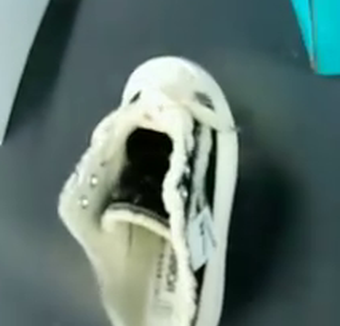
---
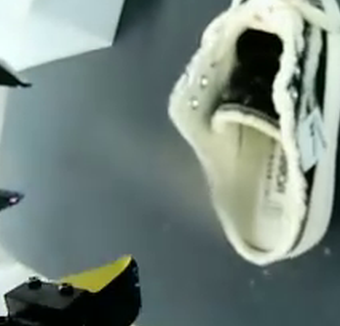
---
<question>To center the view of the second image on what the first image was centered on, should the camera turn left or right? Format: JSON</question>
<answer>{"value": "right"}</answer>
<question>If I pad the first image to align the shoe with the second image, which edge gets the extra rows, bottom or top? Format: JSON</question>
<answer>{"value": "bottom"}</answer>
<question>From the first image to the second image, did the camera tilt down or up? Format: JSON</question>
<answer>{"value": "down"}</answer>
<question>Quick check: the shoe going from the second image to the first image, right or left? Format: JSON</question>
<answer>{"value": "left"}</answer>
